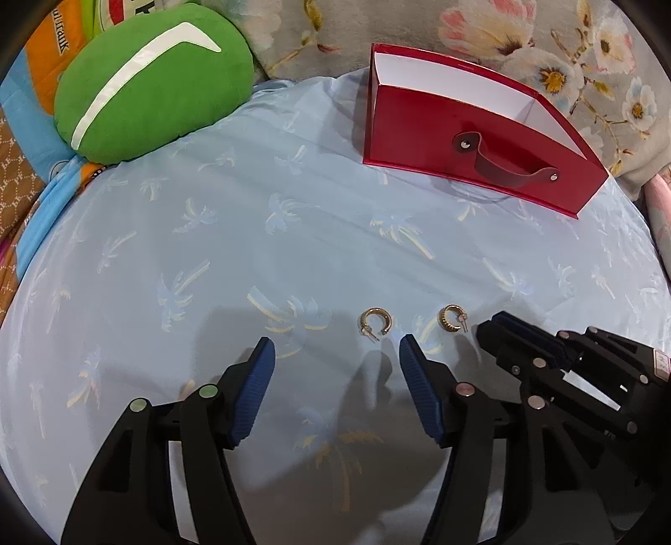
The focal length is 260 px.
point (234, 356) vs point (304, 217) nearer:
point (234, 356)
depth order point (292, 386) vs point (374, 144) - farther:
point (374, 144)
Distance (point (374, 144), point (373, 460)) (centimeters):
26.3
